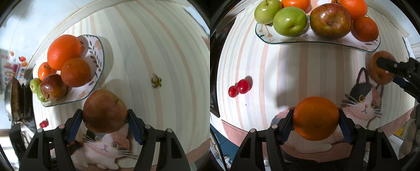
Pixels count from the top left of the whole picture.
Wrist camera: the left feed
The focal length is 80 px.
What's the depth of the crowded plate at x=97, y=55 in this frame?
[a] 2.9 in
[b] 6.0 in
[b]
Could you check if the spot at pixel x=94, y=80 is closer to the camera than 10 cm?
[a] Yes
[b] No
[b]
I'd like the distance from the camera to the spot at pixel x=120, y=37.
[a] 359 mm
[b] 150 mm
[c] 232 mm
[b]
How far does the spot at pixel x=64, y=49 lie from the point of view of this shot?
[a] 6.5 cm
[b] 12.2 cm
[b]
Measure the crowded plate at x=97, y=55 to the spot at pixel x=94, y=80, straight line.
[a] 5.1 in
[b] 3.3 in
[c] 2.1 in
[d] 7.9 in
[c]
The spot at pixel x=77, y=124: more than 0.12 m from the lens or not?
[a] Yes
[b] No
[b]
